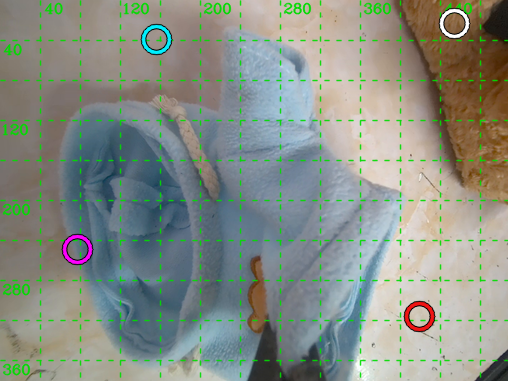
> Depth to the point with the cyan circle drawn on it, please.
0.140 m
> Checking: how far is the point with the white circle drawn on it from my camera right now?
0.141 m
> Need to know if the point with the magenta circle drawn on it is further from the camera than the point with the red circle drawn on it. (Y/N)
N
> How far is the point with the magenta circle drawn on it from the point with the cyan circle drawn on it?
0.112 m
